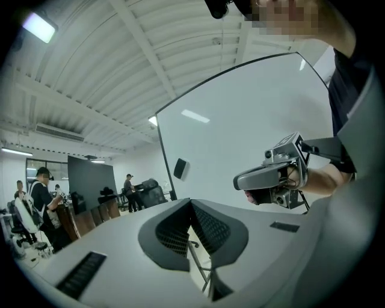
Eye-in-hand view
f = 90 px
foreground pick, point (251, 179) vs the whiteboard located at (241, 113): Point (251, 179)
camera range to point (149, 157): 382.8 cm
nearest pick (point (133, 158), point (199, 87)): Point (199, 87)
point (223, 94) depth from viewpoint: 42.9 cm
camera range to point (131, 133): 268.8 cm
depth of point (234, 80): 40.1 cm
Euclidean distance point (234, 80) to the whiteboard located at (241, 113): 21.1 cm
